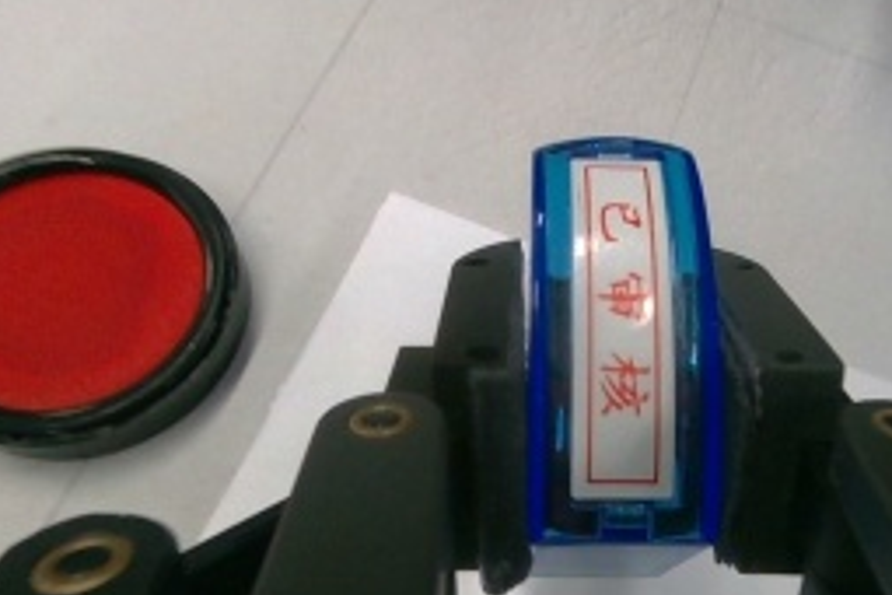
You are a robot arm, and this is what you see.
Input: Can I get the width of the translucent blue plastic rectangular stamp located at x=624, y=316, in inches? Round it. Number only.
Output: 1
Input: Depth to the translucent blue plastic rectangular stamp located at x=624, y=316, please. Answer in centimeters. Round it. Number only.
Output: 9
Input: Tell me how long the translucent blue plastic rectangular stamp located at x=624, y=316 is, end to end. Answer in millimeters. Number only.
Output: 58
